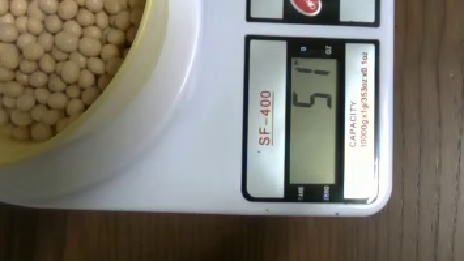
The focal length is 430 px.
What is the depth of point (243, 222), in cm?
19.1
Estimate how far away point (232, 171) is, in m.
0.174
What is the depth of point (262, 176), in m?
0.173
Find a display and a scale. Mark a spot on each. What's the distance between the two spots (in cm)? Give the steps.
Display: pixel (313, 71), depth ≈ 17.6 cm
Scale: pixel (251, 132), depth ≈ 17.4 cm
Gap across the image ≈ 3.6 cm
Depth gap = 17.6 - 17.4 = 0.2 cm
Total distance = √(gap across the image² + depth gap²) = √(3.6² + 0.2²) = 3.6 cm
